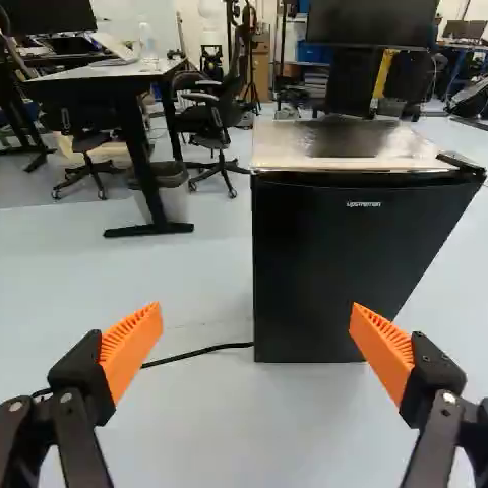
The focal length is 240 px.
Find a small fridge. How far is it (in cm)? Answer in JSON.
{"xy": [360, 200], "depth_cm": 49.6}
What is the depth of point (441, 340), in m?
1.028
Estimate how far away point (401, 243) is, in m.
0.571
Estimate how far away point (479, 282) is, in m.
1.291
